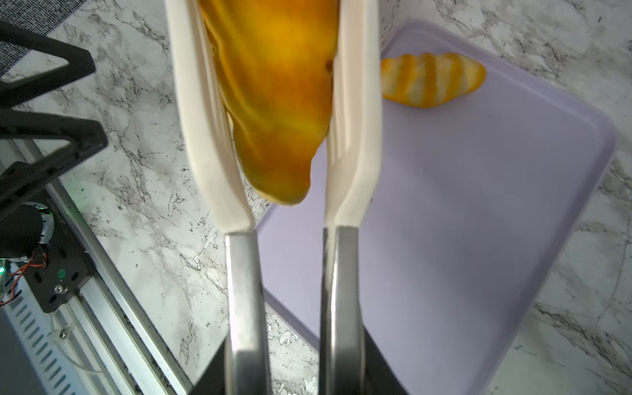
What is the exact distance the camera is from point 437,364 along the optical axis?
25.7 centimetres

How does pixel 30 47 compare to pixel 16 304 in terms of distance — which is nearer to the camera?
pixel 30 47

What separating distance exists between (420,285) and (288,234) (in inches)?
6.03

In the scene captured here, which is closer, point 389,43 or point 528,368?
point 528,368

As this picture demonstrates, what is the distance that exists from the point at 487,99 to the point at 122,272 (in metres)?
0.49

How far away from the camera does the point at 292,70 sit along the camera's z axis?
68mm

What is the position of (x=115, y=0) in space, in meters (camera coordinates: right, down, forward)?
(-0.330, -0.304, 0.353)

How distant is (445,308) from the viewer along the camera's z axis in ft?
0.87

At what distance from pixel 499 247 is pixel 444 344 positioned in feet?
0.36

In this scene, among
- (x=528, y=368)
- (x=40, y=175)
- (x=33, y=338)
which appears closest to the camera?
(x=40, y=175)

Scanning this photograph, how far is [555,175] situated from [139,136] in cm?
51.3

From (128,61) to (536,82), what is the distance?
0.55 m

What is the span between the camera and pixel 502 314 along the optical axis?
0.855 feet

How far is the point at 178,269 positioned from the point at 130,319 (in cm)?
7.7

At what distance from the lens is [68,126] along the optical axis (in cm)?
10.9

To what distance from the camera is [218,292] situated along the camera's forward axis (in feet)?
0.92

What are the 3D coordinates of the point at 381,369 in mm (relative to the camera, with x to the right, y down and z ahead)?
(16, 41, 65)

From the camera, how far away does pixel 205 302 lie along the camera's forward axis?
27.9 cm

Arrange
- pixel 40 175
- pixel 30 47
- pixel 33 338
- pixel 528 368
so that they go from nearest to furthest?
pixel 40 175 → pixel 30 47 → pixel 528 368 → pixel 33 338

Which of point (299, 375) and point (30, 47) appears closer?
point (30, 47)

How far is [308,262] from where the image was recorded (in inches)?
10.94

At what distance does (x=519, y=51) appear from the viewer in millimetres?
309

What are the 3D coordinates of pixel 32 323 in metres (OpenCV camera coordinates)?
(-0.352, 0.147, 0.281)
